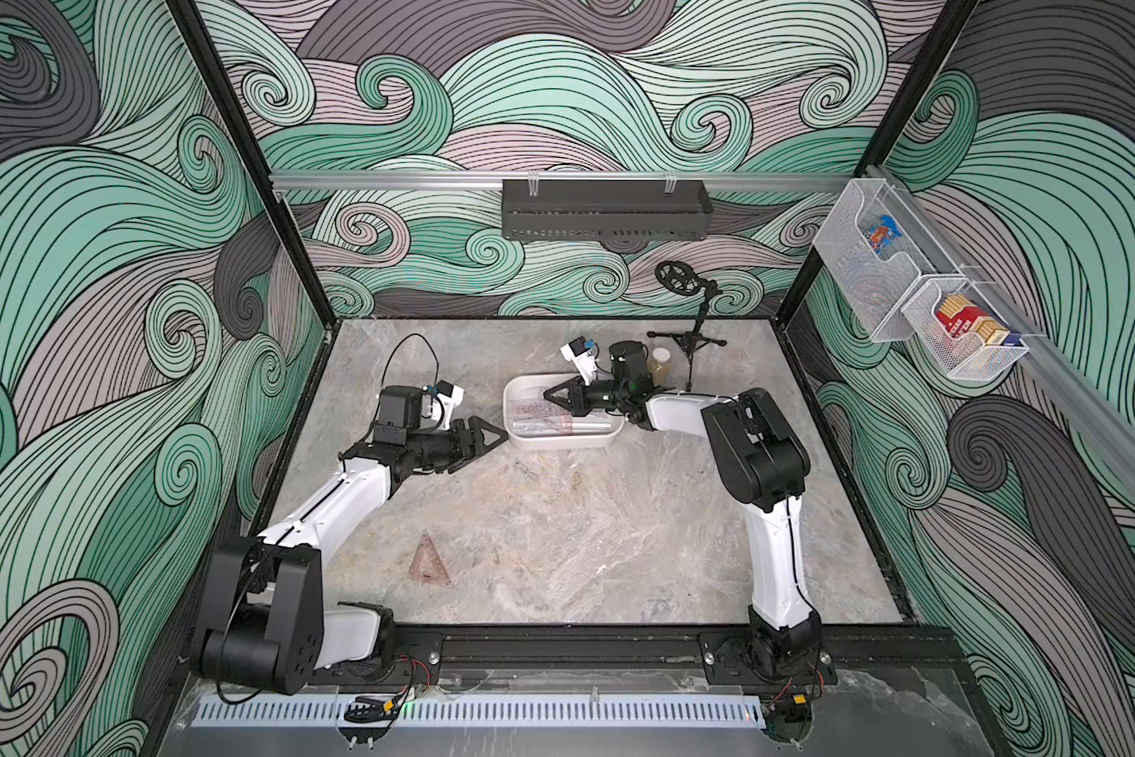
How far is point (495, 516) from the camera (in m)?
0.903
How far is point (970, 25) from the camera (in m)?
0.748
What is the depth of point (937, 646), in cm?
76.7
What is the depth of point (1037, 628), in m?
0.649
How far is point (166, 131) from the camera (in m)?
0.734
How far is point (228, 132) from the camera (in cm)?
87.7
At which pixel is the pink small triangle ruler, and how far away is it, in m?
(427, 564), 0.846 m
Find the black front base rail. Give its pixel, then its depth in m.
(876, 649), 0.766 m
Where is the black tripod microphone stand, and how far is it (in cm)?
(682, 279), 98.0 cm
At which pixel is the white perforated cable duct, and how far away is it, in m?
(711, 706), 0.711 m
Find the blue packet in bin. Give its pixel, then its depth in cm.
(880, 238), 85.7 cm
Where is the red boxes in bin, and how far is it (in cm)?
(957, 315), 67.7 cm
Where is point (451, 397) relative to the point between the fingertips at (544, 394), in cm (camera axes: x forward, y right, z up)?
-17.1, -16.4, 0.8
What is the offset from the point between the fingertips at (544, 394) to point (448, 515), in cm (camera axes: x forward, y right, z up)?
-8.4, -18.5, -22.3
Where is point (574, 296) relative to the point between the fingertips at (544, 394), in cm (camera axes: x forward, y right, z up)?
23.7, 8.1, 23.3
